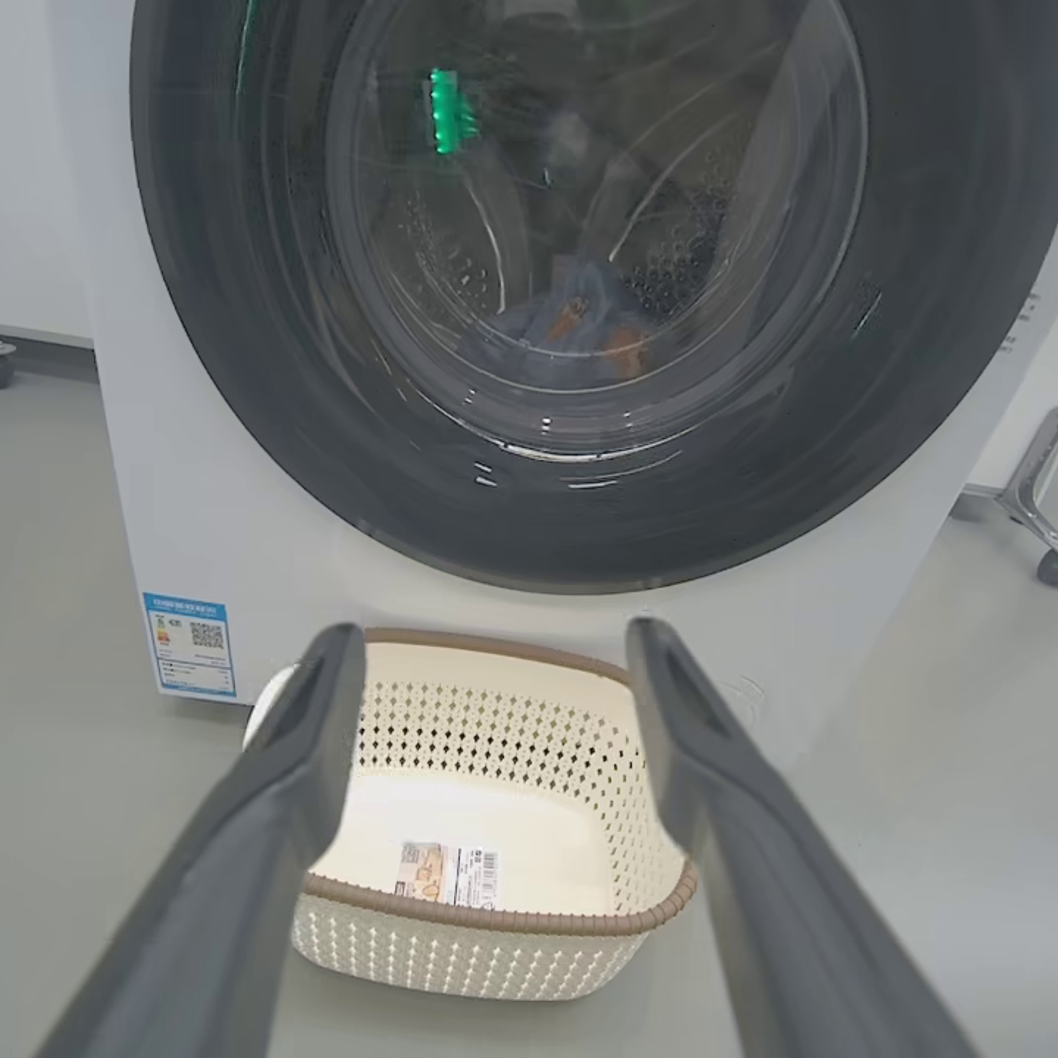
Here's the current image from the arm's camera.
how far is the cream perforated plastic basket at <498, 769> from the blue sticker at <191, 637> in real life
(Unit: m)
0.259
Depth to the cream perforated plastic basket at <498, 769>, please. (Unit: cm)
56.9
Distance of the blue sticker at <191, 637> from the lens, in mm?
541
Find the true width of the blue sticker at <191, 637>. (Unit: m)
0.063
